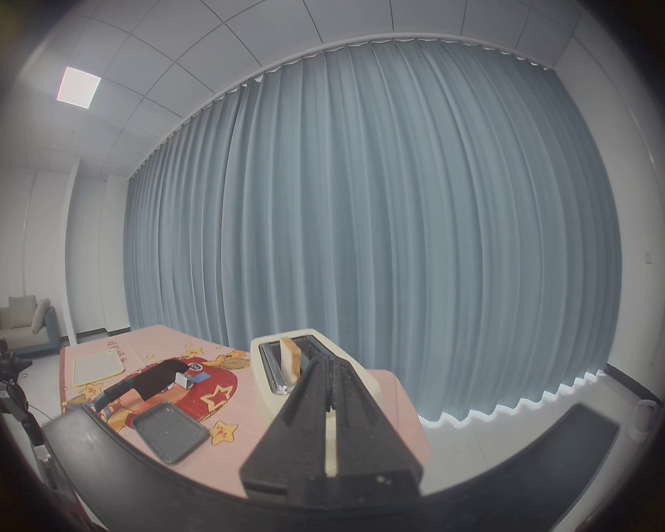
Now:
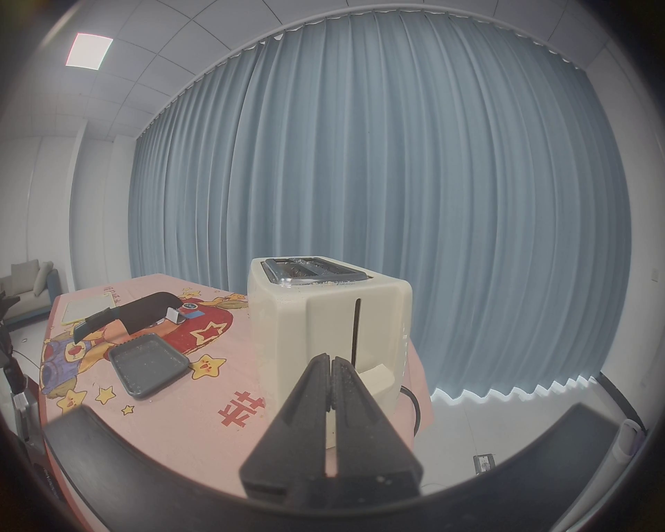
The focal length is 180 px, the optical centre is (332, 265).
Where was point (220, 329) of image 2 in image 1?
[228, 394]
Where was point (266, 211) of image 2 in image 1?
[259, 257]
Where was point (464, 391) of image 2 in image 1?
[471, 411]
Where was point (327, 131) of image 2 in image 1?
[311, 177]
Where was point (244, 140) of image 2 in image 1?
[233, 187]
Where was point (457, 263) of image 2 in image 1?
[447, 294]
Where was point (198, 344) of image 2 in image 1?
[211, 410]
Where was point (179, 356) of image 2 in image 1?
[196, 424]
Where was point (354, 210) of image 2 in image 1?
[343, 254]
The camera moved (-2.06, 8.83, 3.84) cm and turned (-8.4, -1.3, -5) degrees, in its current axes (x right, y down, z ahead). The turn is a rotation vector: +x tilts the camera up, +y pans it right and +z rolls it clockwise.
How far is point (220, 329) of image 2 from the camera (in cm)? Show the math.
Same point in image 1: (228, 394)
Lens distortion: too large to triangulate
Depth ≈ 32.9 cm
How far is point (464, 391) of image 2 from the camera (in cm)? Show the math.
Same point in image 1: (471, 411)
Lens distortion: too large to triangulate
Depth ≈ 84.0 cm
